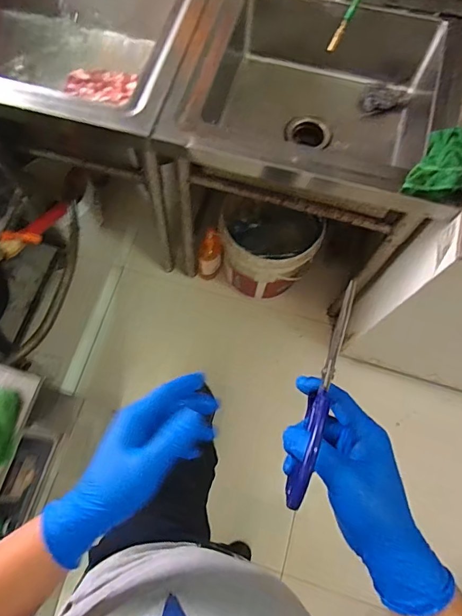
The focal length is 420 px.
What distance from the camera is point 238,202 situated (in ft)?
4.926

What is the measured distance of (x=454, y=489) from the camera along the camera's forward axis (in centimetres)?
161.2

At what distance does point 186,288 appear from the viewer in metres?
1.659

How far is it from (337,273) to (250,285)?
1.086 feet

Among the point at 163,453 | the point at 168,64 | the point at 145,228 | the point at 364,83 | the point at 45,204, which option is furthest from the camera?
the point at 145,228

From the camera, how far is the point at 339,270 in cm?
161.6

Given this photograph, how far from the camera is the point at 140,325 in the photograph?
162.7cm

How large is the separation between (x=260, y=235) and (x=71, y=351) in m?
0.834

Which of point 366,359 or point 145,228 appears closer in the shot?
point 366,359

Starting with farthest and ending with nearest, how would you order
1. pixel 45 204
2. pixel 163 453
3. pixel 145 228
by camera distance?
pixel 145 228 → pixel 45 204 → pixel 163 453

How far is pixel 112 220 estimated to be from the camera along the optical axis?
5.737 ft

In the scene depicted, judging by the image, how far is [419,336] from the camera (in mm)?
1278

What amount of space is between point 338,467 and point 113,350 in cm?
135.5

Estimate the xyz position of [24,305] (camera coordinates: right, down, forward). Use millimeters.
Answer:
(-739, -8, 1458)

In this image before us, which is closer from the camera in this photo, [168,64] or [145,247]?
[168,64]

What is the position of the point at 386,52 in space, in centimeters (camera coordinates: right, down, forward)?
(40.2, -66.8, 114.6)

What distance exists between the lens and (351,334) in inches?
55.13

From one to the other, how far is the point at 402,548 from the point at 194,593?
17.8 centimetres

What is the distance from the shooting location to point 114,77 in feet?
3.693

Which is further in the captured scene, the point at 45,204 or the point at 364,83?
the point at 45,204

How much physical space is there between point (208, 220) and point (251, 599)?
1.259 m

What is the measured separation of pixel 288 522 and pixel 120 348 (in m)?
0.836

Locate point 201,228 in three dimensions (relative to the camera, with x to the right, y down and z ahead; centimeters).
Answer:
(-10.7, -28.5, 152.2)
